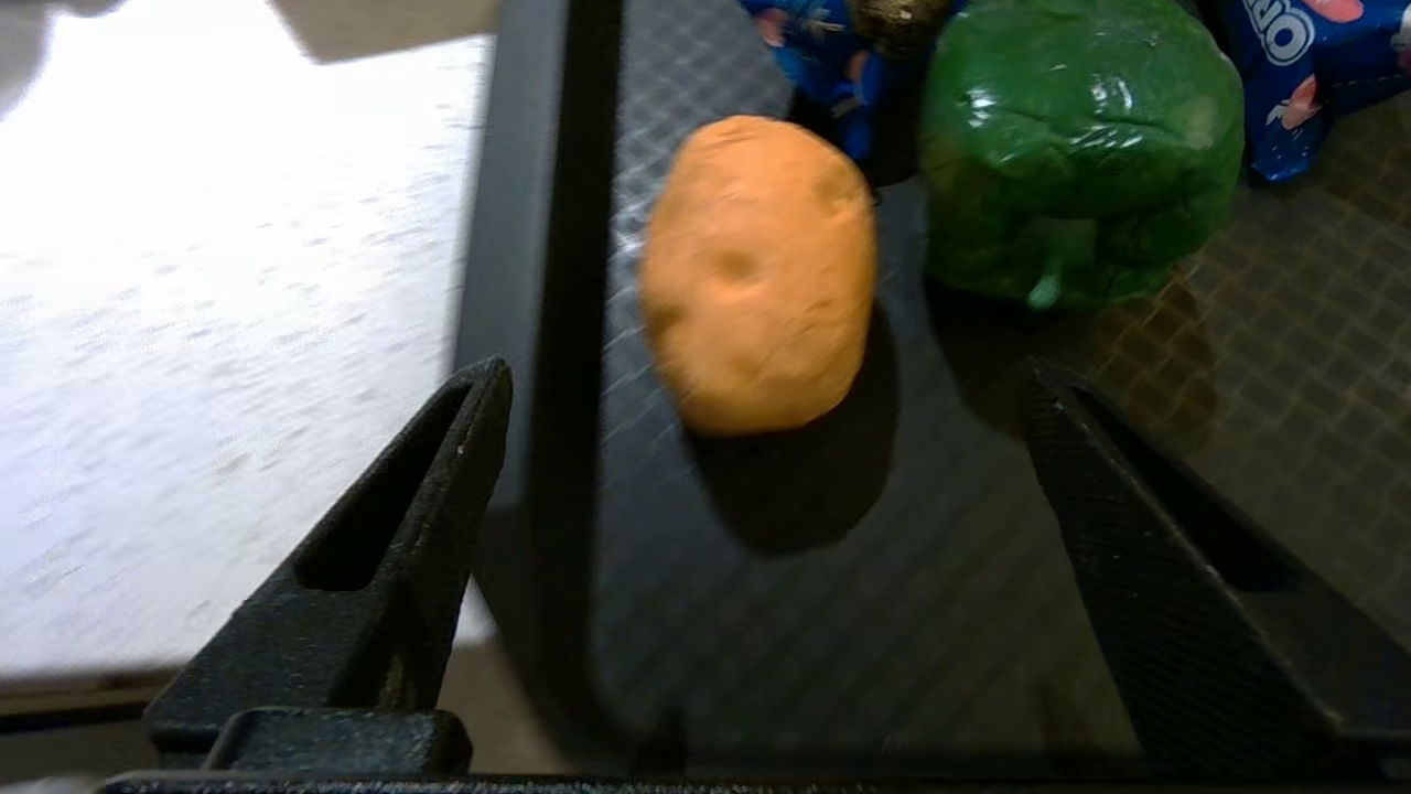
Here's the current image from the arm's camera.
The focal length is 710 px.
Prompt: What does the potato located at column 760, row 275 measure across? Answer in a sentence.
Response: I'd put it at 0.059 m.

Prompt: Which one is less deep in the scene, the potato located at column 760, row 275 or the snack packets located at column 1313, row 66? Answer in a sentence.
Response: The potato is in front.

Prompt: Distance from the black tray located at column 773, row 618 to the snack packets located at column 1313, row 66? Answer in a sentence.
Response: The distance is about 0.217 m.

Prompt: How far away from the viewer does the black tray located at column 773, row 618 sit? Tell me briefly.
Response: Approximately 0.190 m.

